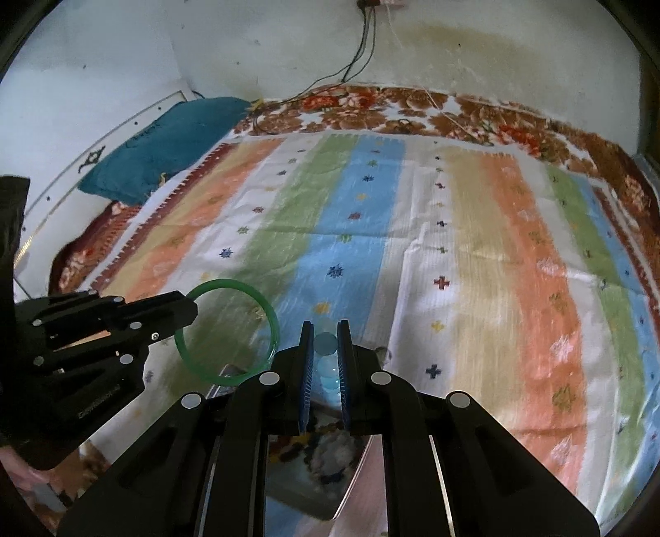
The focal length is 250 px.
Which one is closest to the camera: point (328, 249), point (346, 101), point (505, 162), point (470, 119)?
point (328, 249)

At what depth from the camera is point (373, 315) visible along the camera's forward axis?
0.291 metres

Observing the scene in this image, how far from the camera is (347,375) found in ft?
0.260

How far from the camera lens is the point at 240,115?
2.662ft

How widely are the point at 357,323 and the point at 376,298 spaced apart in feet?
0.130

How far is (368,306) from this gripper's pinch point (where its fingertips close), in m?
0.177

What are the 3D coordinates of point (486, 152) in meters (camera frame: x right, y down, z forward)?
(0.406, -0.304, 0.513)

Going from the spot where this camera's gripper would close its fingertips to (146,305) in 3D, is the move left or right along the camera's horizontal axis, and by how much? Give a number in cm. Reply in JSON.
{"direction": "left", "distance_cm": 11.0}

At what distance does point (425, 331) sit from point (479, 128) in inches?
26.06

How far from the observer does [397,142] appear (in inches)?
22.47

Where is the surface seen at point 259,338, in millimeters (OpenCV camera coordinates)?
(-84, 82, 290)

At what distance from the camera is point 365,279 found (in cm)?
32.6

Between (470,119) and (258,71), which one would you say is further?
(258,71)

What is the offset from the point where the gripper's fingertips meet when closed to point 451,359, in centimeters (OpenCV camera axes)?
(12.9, 5.9, 10.8)

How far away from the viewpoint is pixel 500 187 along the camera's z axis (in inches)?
16.59

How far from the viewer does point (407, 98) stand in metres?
0.687

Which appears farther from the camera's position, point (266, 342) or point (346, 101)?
point (346, 101)

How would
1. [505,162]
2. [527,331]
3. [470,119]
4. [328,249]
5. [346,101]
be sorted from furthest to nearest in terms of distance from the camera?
[346,101]
[470,119]
[505,162]
[328,249]
[527,331]

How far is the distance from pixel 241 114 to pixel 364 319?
0.928m

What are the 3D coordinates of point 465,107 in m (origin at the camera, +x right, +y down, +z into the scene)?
(0.436, -0.521, 0.601)

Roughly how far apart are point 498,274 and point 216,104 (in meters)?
1.040

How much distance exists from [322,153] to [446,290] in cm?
44.2

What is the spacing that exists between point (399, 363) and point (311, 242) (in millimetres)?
221

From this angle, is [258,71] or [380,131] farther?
[258,71]

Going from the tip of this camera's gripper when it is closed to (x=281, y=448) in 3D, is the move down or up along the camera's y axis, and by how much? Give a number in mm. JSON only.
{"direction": "down", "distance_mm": 140}

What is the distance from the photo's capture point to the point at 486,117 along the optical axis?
57.3 centimetres

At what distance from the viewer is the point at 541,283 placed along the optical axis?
0.270 m
